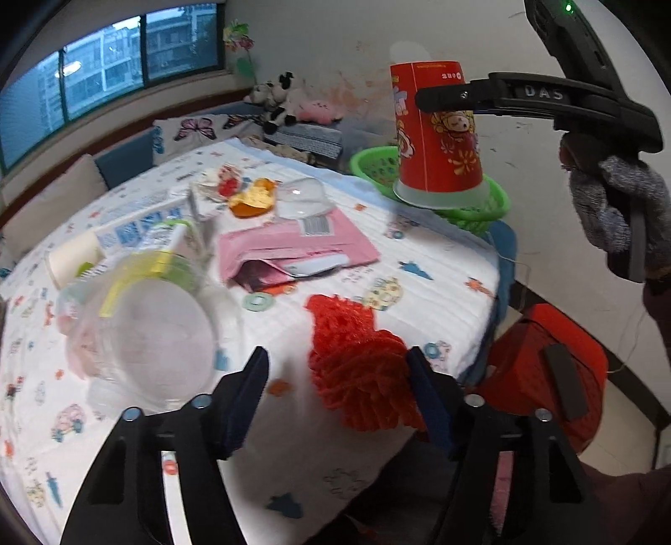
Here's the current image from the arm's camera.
If I'm looking through this camera, how far away is point (321, 64)? A rough figure will do. Tell me briefly.
Answer: About 100 centimetres.
Depth check: which is nearer the camera, point (147, 439) or point (194, 296)? Answer in a sentence.
Answer: Pretty sure it's point (147, 439).
Figure out whether point (442, 267) or point (311, 375) is nearer the camera. Tell me briefly.
Answer: Looks like point (311, 375).
How distant is point (262, 277) from point (311, 375)? A rough figure will do. Tell me briefly.
Answer: Looks like 9 centimetres.
Camera-to-point (262, 277) range? A rough figure will do. Answer in a sentence.
Answer: That's 20 centimetres.
quick q: point (153, 207) under 9 centimetres from the cam?
Answer: No.
